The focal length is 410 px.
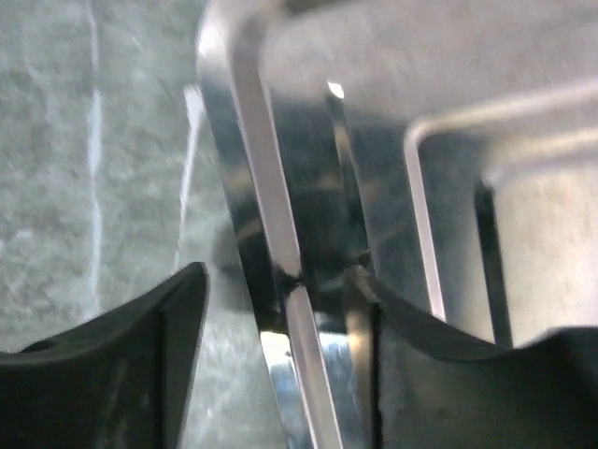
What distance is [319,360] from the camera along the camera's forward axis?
0.161 m

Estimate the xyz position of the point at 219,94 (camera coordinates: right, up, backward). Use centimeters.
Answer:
(-2.9, 4.7, -14.8)

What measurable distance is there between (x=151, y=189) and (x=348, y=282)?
0.274 ft

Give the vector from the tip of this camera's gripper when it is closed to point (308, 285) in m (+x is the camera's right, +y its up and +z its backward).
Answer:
(0.012, -0.005, -0.006)

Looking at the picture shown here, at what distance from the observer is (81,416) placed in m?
0.071

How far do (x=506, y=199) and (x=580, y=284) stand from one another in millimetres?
41

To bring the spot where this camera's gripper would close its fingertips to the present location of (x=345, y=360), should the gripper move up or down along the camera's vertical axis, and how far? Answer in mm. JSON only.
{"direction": "down", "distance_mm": 35}

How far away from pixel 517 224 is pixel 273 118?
9.5cm

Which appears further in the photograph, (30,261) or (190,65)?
(30,261)

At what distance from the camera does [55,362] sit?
0.064 m

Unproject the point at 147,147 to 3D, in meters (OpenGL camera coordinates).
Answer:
(-0.058, 0.030, -0.154)

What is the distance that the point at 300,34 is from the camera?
141 millimetres

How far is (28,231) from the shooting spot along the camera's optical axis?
0.545ft

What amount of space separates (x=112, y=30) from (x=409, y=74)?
0.110 m

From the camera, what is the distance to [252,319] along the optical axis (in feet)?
0.529

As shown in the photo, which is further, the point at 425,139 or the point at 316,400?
the point at 316,400

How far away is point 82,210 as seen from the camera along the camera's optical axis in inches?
6.36

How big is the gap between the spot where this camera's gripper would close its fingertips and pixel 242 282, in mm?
18

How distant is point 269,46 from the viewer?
143 mm

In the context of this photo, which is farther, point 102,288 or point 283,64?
point 102,288

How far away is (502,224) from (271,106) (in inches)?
3.64

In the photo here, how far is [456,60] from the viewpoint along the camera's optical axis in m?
0.137

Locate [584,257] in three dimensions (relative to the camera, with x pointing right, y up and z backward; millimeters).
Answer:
(100, -12, -143)

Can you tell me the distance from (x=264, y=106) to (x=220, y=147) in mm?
23

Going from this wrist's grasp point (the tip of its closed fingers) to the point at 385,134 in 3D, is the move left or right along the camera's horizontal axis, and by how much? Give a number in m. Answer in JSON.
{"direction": "right", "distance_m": 0.039}
